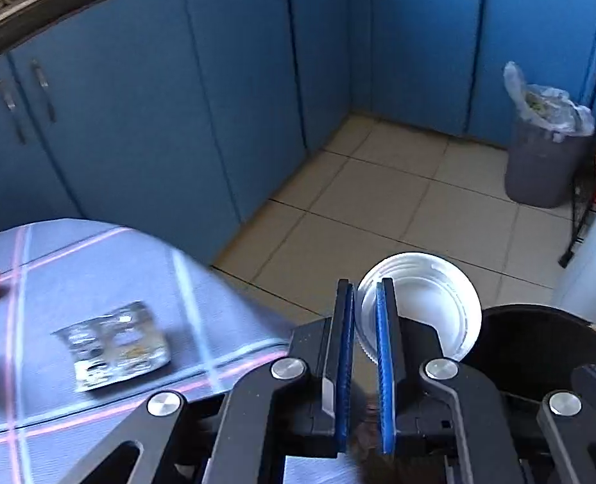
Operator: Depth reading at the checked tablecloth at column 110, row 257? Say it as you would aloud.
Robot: twelve inches
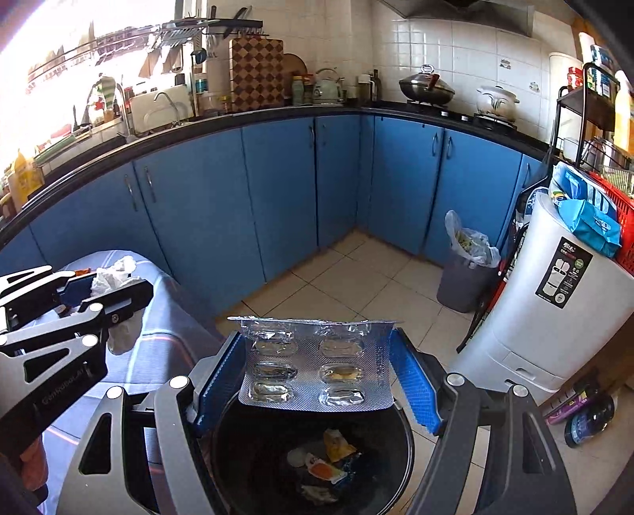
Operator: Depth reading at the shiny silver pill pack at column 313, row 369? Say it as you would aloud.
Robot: five inches
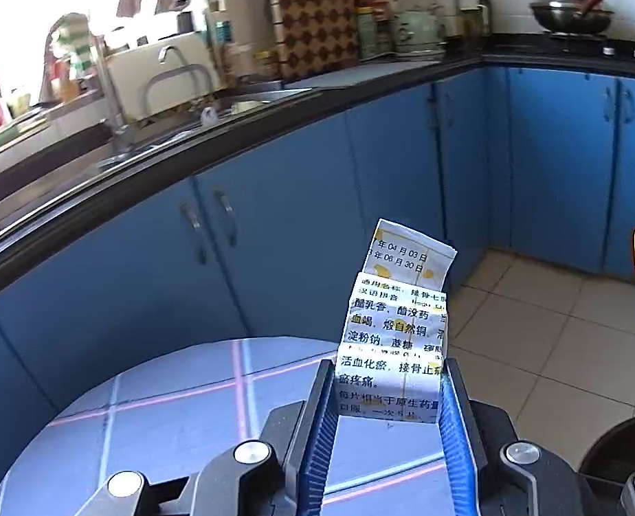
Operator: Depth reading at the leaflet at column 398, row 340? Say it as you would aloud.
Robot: five inches
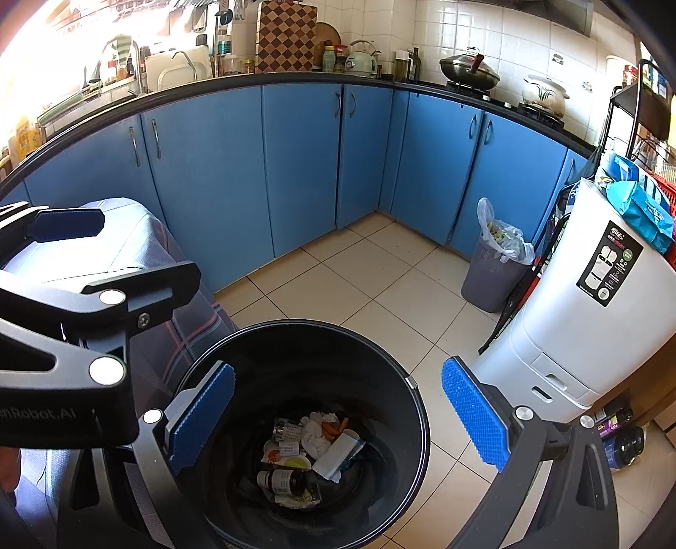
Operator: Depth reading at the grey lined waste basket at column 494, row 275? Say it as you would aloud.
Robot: thirty-four inches
